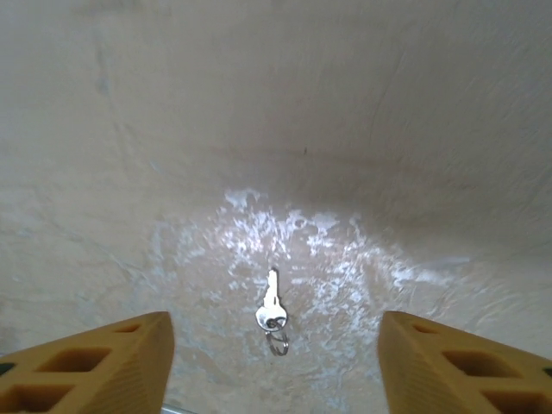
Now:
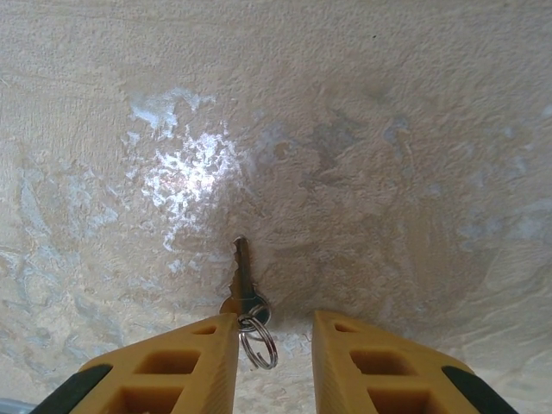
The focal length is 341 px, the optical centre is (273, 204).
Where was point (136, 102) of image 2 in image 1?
[228, 193]
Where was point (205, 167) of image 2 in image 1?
[258, 229]
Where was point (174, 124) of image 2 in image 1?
[245, 205]
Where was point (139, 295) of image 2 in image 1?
[207, 303]
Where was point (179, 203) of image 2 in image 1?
[241, 247]
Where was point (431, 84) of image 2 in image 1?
[371, 198]
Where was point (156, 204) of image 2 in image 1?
[228, 247]
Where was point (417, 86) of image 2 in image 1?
[365, 198]
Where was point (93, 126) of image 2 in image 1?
[202, 202]
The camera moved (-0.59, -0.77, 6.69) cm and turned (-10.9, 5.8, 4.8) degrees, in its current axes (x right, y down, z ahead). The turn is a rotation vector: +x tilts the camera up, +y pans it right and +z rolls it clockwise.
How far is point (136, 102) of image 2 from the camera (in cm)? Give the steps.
In image 1: (228, 193)
Lens distortion: small
Without the rotation = (228, 193) rotated by (10.9, -5.8, -4.8) degrees = (187, 132)
Parallax in x = 187 − 136 = 51 px
Pixels from centre = 187 − 273 = -86 px
Depth = (focal length × move right − pixels from centre × move ahead) / parallax = (341 × (-0.59) − (-86) × 6.69) / 51 = (-201.19 − (-575.34)) / 51 = 374.15 / 51 = 7.3 cm
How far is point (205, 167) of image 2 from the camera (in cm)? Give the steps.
In image 1: (258, 229)
Lens distortion: small
Without the rotation = (258, 229) rotated by (10.9, -5.8, -4.8) degrees = (222, 167)
Parallax in x = 222 − 205 = 17 px
Pixels from centre = 222 − 273 = -51 px
Depth = (focal length × move right − pixels from centre × move ahead) / parallax = (341 × (-0.59) − (-51) × 6.69) / 17 = (-201.19 − (-341.19)) / 17 = 140 / 17 = 8.2 cm
